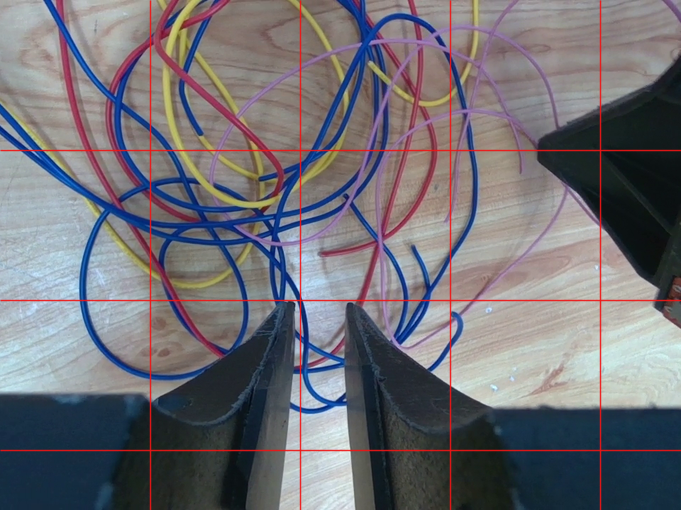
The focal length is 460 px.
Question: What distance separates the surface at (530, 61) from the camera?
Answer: Its depth is about 206 millimeters.

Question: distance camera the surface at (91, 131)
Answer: 145 millimeters or so.

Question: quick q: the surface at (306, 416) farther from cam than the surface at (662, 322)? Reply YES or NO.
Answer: NO

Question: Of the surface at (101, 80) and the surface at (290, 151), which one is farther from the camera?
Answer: The surface at (290, 151) is the farther one.

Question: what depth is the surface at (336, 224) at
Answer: About 183 millimeters.

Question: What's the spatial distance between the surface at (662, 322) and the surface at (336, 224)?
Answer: Close to 210 millimeters.

